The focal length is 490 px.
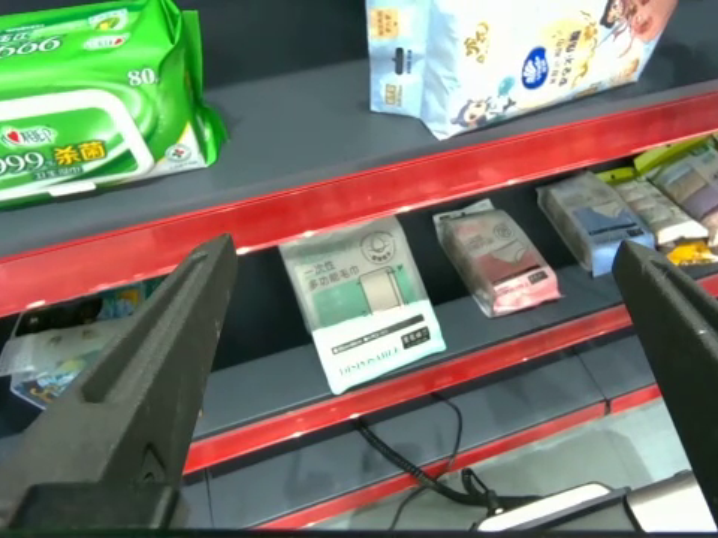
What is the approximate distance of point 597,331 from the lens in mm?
790

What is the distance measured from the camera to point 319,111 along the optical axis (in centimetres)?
42.8

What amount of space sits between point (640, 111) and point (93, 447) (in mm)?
466

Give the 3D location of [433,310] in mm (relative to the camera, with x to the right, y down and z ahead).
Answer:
(111, 62, 732)

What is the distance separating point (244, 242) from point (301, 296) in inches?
13.05

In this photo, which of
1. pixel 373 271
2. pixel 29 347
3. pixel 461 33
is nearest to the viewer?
pixel 461 33

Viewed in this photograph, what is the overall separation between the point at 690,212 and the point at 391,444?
2.429ft

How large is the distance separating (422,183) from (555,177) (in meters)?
0.63

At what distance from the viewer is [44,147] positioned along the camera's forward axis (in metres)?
0.33

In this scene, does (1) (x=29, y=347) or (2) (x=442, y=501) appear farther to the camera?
(2) (x=442, y=501)

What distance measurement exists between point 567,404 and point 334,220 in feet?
3.05

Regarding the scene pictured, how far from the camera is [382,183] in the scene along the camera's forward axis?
381 mm

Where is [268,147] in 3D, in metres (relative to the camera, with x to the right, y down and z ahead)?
(-0.072, -0.098, 0.403)

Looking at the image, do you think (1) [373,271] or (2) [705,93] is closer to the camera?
(2) [705,93]

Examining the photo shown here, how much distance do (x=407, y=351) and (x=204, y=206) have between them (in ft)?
1.40

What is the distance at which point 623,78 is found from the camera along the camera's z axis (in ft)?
1.34

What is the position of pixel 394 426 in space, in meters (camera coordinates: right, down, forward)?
(0.078, 0.346, 1.069)

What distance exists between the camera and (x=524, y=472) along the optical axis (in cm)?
111.0

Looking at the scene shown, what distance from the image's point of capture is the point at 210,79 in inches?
18.45

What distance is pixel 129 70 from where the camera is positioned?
0.998 ft

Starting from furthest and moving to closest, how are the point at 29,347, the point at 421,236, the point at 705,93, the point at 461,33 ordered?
the point at 421,236 > the point at 29,347 > the point at 705,93 > the point at 461,33

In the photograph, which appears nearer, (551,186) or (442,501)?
(551,186)

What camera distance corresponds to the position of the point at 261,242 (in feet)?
1.25
